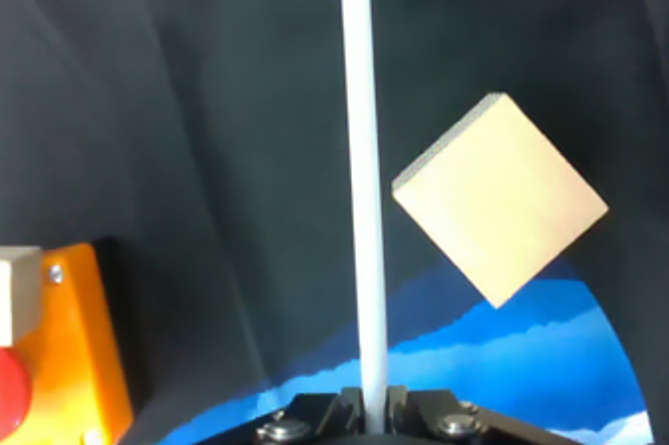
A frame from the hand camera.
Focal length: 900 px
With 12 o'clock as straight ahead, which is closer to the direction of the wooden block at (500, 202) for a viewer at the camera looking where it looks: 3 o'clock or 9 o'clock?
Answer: 3 o'clock
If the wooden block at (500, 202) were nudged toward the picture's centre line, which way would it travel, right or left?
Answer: left
